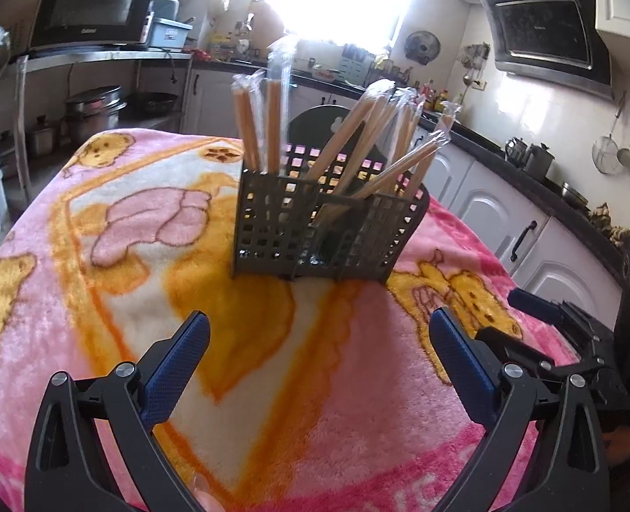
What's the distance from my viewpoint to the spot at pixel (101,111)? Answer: Roughly 59 centimeters
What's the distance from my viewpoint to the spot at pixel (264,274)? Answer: Roughly 26 centimeters
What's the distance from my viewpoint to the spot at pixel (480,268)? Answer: Roughly 40 centimeters
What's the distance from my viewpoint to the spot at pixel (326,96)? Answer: Roughly 133 centimeters
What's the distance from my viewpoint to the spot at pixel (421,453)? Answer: Roughly 15 centimeters
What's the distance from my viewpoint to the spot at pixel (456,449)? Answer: Roughly 15 centimeters
